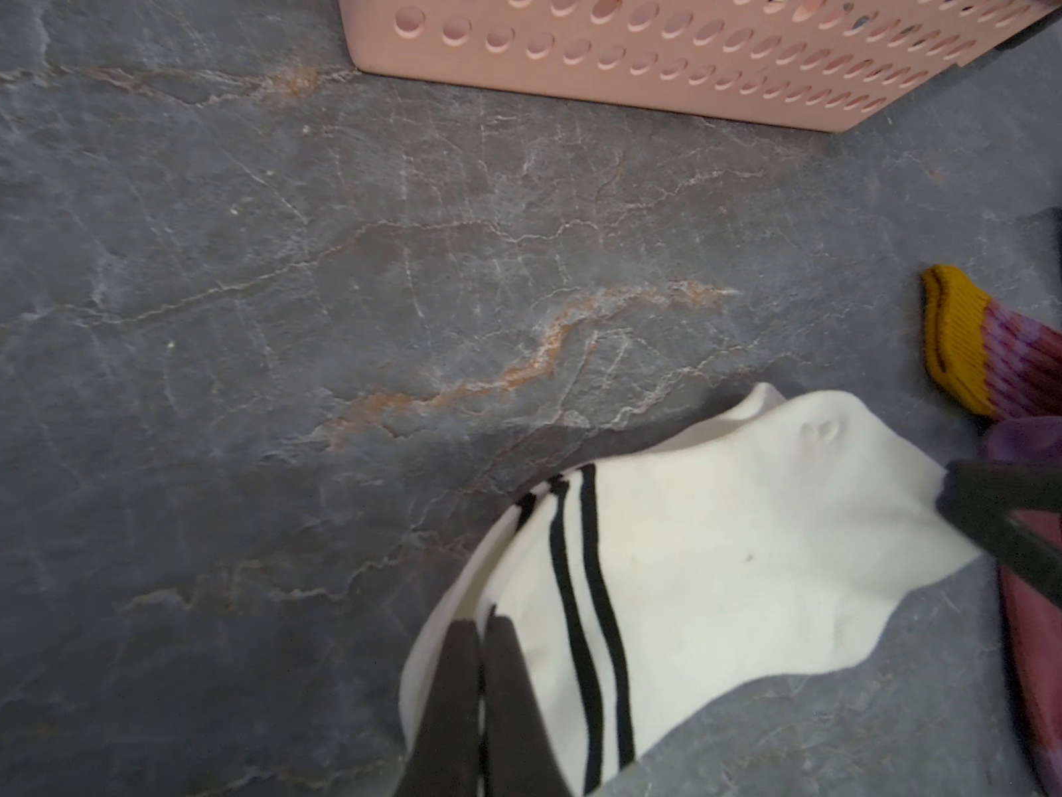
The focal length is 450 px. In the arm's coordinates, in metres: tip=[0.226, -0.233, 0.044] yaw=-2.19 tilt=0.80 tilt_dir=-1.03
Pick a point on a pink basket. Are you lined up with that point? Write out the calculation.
Pink basket: at (809, 64)
Where the gripper would land if lowered straight down: (467, 646)
Offset right in the picture ≈ 0.145 m
Offset up in the picture ≈ 0.191 m
Picture right, in the arm's axes = (cos(yaw), sin(yaw)) = (cos(-2.19), sin(-2.19)) = (-0.580, -0.814)
Picture up, in the arm's axes = (-sin(yaw), cos(yaw)) = (0.814, -0.580)
Move = offset right · picture right + offset up · picture up = 0.145 · (-0.580, -0.814) + 0.191 · (0.814, -0.580) = (0.071, -0.229) m
Goal = tip + move = (0.226, -0.233) + (0.071, -0.229) = (0.297, -0.462) m
Distance to move = √(0.071² + (-0.229)²) = 0.240 m
Lined up (within 0.02 m)? 0.240 ≥ 0.02, so no
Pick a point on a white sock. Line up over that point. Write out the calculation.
White sock: at (747, 552)
Where the gripper would land if lowered straight down: (467, 646)
Offset right in the picture ≈ 0.110 m
Offset up in the picture ≈ 0.013 m
Picture right, in the arm's axes = (cos(yaw), sin(yaw)) = (cos(-2.19), sin(-2.19)) = (-0.580, -0.814)
Picture up, in the arm's axes = (-sin(yaw), cos(yaw)) = (0.814, -0.580)
Move = offset right · picture right + offset up · picture up = 0.110 · (-0.580, -0.814) + 0.013 · (0.814, -0.580) = (-0.053, -0.097) m
Goal = tip + move = (0.226, -0.233) + (-0.053, -0.097) = (0.173, -0.330) m
Distance to move = √((-0.053)² + (-0.097)²) = 0.111 m
Lined up before moving (within 0.02 m)? 0.111 ≥ 0.02, so no
